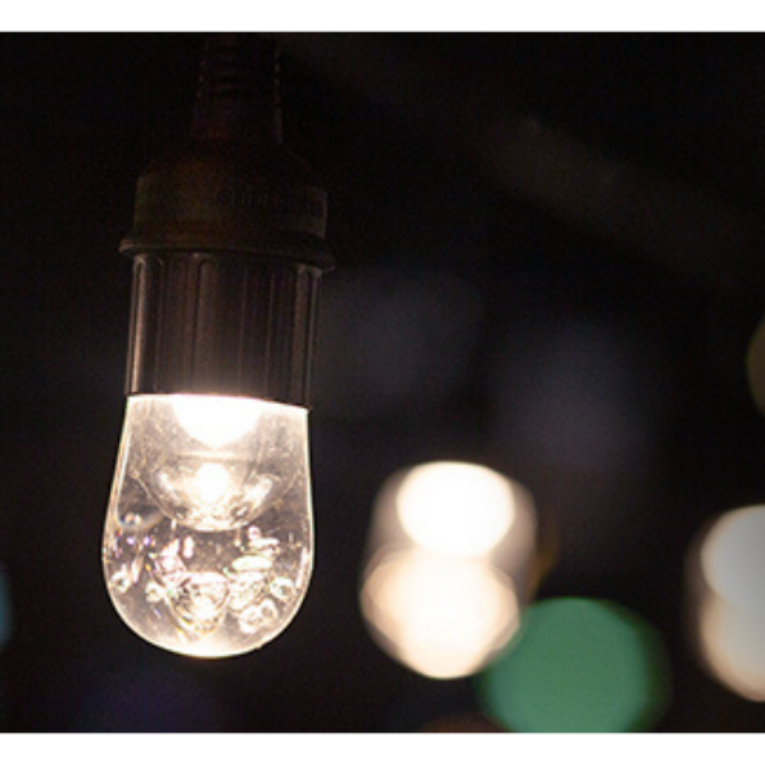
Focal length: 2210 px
**Which has more distance from the camera: the spot at pixel [355, 403] or the light bulb @ [219, 372]?**
the spot at pixel [355, 403]

**Along the viewing direction, how far away is the spot at pixel [669, 253]? Give it in millimeters. A rough figure will do.**
587 mm

**Straight-line distance, the clear glass bulb cover @ [211, 522] to the light bulb @ [219, 372]? Give it in millimeters. A rough figure will do.**
30 mm

**Report the depth value at the clear glass bulb cover @ [211, 522]. Give it in millimeters. A rough figure will do.**
430 mm

**Tell me the distance from the viewpoint to the ribbed plastic housing @ [230, 244]. Give it in millimeters. A rough figure will do.**
420 mm

**Identify the one closer to the camera: the spot at pixel [378, 280] or the spot at pixel [173, 386].**
the spot at pixel [173, 386]

